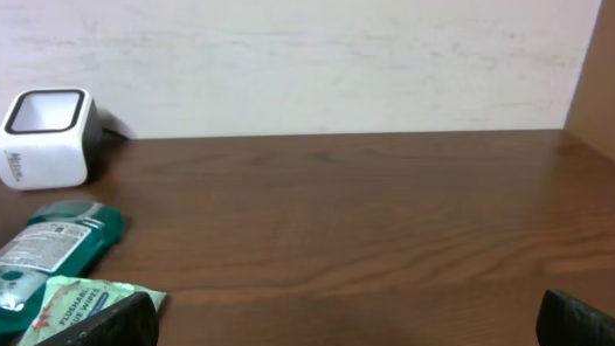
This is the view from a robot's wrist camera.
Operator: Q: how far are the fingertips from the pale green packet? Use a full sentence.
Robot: The distance from the fingertips to the pale green packet is 10.3 in.
